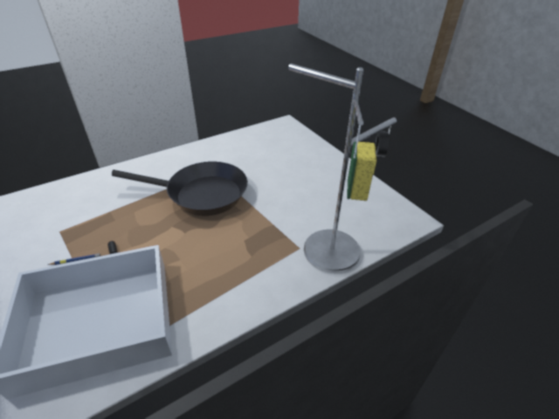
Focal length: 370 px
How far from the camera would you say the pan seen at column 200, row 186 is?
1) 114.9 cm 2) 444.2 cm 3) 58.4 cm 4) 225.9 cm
1) 114.9 cm
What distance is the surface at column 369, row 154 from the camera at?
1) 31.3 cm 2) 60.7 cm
2) 60.7 cm
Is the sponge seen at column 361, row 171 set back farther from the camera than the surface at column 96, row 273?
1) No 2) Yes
1) No
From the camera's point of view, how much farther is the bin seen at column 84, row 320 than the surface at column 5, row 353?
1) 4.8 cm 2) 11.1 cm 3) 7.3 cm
2) 11.1 cm
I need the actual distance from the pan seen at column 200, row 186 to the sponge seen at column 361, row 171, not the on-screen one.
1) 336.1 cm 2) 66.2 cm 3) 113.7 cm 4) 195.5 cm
2) 66.2 cm
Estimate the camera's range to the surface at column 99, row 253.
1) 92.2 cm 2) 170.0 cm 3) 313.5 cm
1) 92.2 cm
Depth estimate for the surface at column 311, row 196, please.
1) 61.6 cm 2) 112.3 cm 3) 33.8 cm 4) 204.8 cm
2) 112.3 cm
